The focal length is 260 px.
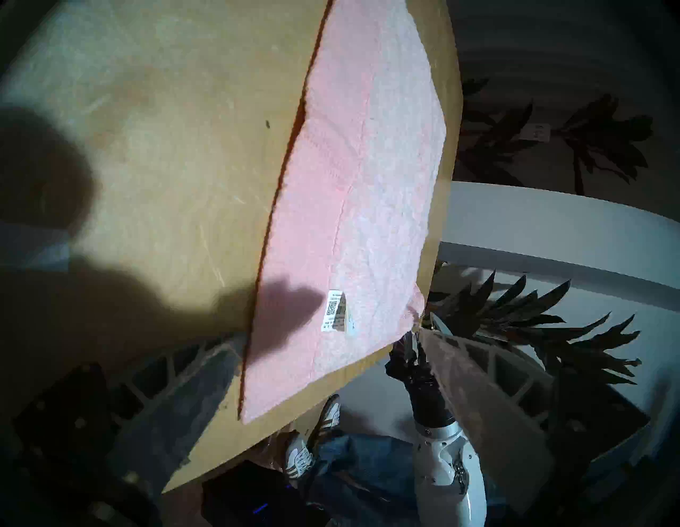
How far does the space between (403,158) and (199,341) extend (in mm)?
235

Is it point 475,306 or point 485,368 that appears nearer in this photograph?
point 485,368

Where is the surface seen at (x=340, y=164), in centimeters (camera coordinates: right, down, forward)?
(0.3, -5.9, 15.3)

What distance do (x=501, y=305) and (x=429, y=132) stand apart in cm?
99.6

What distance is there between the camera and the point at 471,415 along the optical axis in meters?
0.076

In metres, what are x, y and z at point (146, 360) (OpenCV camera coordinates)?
(-0.058, 0.030, 0.071)

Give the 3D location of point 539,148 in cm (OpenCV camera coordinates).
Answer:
(89.7, -49.9, 99.4)

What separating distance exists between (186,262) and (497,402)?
10.8 cm

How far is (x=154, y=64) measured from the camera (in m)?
0.063

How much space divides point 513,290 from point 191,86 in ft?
4.177

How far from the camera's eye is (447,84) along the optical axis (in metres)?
0.410

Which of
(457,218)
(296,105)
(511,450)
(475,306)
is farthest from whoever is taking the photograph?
(475,306)

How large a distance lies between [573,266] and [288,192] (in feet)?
2.995

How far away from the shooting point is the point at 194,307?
0.094 m

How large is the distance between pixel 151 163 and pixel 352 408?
64.49 inches

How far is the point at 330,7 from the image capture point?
119 millimetres

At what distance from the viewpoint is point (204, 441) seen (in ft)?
0.344

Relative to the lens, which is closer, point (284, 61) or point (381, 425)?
point (284, 61)

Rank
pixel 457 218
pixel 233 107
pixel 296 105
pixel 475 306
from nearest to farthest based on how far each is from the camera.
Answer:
pixel 233 107, pixel 296 105, pixel 457 218, pixel 475 306

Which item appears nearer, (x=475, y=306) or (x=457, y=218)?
(x=457, y=218)

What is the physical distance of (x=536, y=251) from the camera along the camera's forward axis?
0.691 metres

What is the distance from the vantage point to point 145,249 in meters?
0.075

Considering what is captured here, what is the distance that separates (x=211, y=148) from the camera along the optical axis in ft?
0.287
